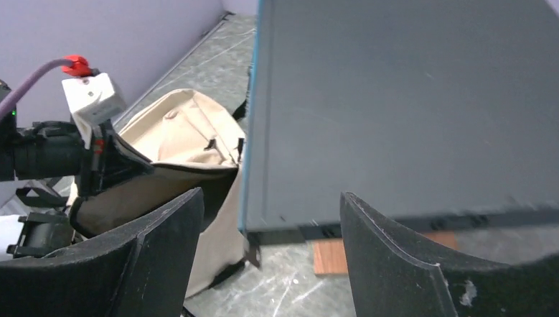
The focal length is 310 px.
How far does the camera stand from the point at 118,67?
79.7 cm

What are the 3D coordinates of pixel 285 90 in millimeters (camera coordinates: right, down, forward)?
(6, -66, 302)

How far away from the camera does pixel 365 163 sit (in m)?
0.240

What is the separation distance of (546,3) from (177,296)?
39.2 cm

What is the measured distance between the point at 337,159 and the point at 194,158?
42.4cm

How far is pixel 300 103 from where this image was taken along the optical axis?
0.288m

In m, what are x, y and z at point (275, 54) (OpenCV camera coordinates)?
(-0.005, -0.111, 0.334)

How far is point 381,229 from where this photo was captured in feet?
0.308

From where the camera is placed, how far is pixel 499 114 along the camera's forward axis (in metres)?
0.238

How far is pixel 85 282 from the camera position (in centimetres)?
6.2

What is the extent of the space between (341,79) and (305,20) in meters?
0.108

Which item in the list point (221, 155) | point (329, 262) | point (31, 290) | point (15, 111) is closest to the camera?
point (31, 290)

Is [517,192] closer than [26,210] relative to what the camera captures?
Yes

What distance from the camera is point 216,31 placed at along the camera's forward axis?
97.1cm

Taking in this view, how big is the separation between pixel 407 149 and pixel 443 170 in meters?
0.030

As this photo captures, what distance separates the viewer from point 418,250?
3.00 inches

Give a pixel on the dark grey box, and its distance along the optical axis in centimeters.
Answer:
(417,93), 26.5 centimeters

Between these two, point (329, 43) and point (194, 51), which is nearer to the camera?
point (329, 43)
